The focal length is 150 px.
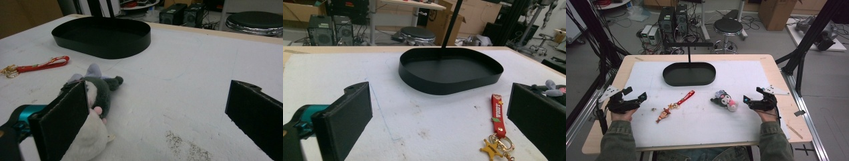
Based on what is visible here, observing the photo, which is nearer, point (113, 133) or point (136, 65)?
point (113, 133)

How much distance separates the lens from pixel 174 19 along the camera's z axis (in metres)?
1.486

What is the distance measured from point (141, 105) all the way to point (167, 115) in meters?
0.040

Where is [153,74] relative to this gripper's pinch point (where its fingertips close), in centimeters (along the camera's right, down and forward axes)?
(1.2, -1.7, 14.4)

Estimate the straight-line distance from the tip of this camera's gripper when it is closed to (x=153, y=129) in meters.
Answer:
0.081

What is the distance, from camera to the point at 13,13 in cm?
104.9

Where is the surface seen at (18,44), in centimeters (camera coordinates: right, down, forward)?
(-37.0, -10.7, 43.3)

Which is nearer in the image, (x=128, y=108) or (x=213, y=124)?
(x=213, y=124)

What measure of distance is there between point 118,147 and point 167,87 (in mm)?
113

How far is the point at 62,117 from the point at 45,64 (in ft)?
0.978

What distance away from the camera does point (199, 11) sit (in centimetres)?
155.1

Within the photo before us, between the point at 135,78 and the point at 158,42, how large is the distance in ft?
0.459

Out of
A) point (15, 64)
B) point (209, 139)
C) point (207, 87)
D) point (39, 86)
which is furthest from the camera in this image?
point (15, 64)

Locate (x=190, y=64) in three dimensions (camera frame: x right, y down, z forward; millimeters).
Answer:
(91, -28, 267)

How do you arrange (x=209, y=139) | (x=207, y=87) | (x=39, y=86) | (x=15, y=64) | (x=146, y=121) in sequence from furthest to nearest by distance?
(x=15, y=64), (x=39, y=86), (x=207, y=87), (x=146, y=121), (x=209, y=139)

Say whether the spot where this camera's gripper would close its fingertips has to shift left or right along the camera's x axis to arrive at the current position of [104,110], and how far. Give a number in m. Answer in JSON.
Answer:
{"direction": "left", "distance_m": 0.053}

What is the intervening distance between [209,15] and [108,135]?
2534mm

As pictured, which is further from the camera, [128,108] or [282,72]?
[282,72]

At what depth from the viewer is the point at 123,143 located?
6.50 inches

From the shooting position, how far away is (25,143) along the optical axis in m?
0.177

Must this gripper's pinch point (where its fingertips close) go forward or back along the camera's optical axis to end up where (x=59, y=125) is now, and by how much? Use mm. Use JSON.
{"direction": "back", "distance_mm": 50}

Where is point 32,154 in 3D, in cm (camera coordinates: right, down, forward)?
(-12.6, 8.5, 16.6)

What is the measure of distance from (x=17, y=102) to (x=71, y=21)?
320 mm

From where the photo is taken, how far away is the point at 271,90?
20.1 centimetres

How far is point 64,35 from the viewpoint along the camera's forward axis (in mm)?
444

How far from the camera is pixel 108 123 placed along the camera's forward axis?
187mm

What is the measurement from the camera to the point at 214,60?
27.0 cm
